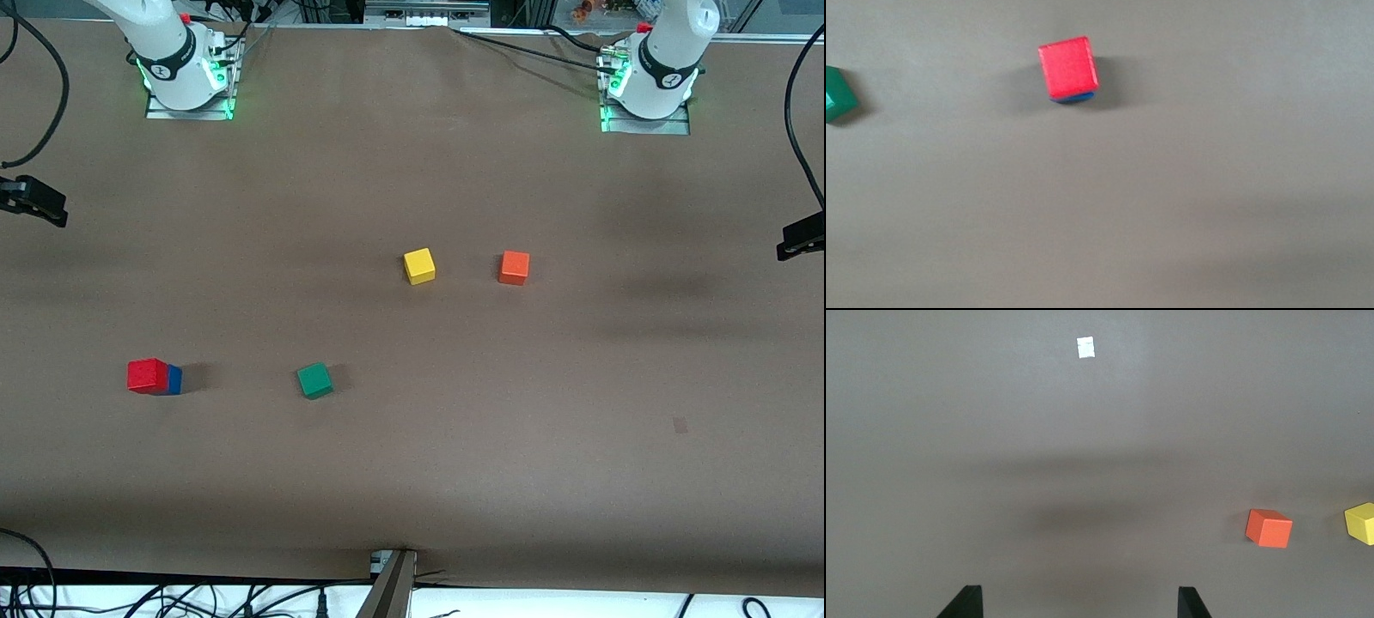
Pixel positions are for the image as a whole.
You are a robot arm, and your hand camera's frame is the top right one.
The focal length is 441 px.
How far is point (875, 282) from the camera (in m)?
0.573
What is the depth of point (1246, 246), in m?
0.571
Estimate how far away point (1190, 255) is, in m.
0.572
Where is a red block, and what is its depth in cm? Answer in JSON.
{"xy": [1067, 67], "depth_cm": 42.8}
